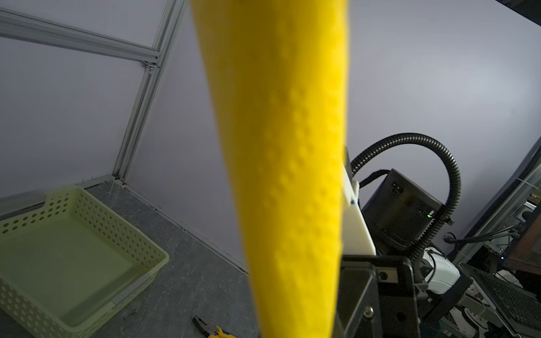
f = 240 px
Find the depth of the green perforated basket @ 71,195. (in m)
0.626 m
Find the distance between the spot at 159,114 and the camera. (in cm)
79.6 cm
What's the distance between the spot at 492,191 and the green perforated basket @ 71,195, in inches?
41.9 in
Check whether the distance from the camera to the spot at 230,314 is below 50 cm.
No
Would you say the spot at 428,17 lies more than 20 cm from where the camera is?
Yes
